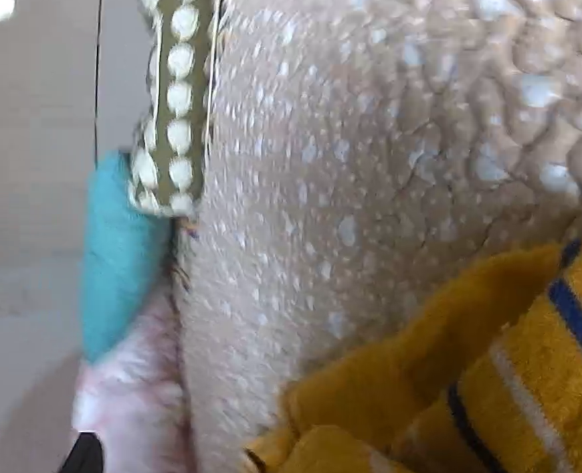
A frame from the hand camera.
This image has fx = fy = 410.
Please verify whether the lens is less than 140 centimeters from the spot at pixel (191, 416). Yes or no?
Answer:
yes
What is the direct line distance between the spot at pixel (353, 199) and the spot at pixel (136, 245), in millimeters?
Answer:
It's about 544 millimeters.
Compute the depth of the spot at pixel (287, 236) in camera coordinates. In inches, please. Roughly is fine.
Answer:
Depth: 11 inches.
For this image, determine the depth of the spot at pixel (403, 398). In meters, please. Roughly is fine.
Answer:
Approximately 0.13 meters.
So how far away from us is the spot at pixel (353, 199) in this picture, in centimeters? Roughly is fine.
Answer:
20 centimeters, roughly.
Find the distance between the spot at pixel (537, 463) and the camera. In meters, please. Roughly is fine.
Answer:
Estimated at 0.07 meters.
